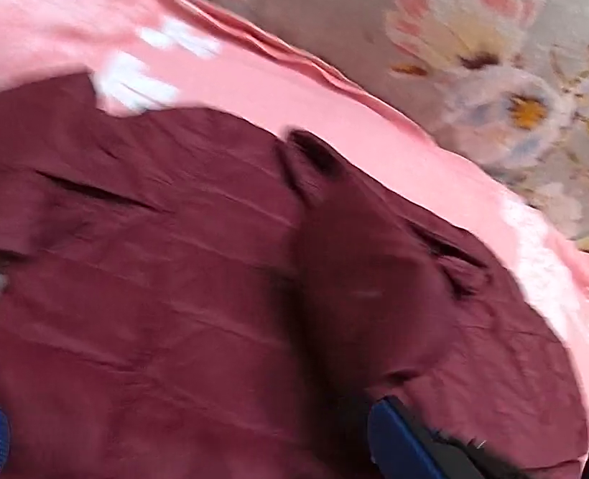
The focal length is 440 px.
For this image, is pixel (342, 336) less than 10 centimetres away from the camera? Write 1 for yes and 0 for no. 0
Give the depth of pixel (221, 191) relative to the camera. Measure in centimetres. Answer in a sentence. In camera coordinates, pixel (221, 191) has a depth of 32.1 centimetres.
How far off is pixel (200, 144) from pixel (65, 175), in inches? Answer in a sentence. The Euclidean distance from pixel (65, 175) to pixel (200, 144) measures 5.4 inches.
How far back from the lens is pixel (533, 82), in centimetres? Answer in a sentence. The estimated depth of pixel (533, 82) from the camera is 52.4 centimetres.
